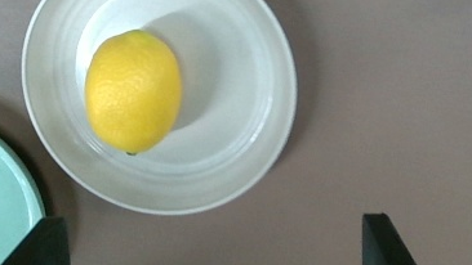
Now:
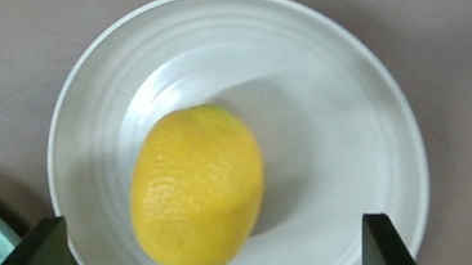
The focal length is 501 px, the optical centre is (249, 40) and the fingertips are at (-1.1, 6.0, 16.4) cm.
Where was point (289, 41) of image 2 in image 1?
out of view
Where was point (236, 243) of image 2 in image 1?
[163, 130]
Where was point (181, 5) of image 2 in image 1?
out of view
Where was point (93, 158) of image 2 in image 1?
[57, 79]
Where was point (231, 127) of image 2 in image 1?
[155, 46]
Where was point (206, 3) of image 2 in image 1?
out of view
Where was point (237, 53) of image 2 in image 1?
out of view
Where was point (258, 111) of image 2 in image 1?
[176, 34]
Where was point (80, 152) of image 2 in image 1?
[47, 75]
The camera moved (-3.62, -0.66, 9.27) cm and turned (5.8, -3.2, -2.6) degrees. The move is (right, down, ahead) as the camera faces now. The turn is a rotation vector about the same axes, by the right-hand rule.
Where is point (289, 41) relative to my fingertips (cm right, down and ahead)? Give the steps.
Same point in image 1: out of view, so can't triangulate
Depth by eye: about 25.1 cm
Right of the camera = (x - centre x) * depth / focal length = (289 - 249) * 25.1 / 501 = 2.0 cm
Down from the camera = (y - centre y) * depth / focal length = (41 - 40) * 25.1 / 501 = 0.1 cm
Offset = (right, down, depth) - fingertips = (2.0, 0.1, 25.1) - (-1.1, 6.0, 16.4) = (3.1, -5.9, 8.7) cm
If I closed now, would that point be between the fingertips? no
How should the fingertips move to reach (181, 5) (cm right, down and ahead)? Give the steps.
Same point in image 1: out of view, so can't triangulate
Depth by eye: about 25.1 cm
Right of the camera = (x - centre x) * depth / focal length = (181 - 249) * 25.1 / 501 = -3.4 cm
Down from the camera = (y - centre y) * depth / focal length = (5 - 40) * 25.1 / 501 = -1.8 cm
Offset = (right, down, depth) - fingertips = (-3.4, -1.8, 25.1) - (-1.1, 6.0, 16.4) = (-2.3, -7.8, 8.7) cm
If I closed now, would that point be between the fingertips? no
